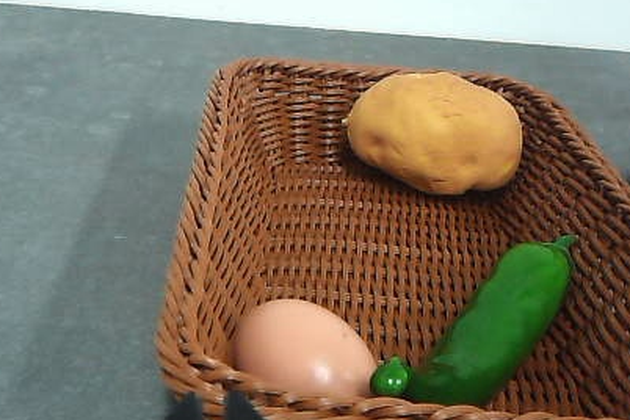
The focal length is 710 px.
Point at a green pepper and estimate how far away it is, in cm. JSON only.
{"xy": [492, 336], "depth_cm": 26.5}
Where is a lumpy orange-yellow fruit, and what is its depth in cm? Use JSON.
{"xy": [441, 132], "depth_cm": 37.1}
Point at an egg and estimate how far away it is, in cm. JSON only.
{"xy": [293, 343], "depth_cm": 24.3}
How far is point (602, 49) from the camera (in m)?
0.712
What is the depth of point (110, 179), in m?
0.427
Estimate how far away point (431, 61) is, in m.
0.648
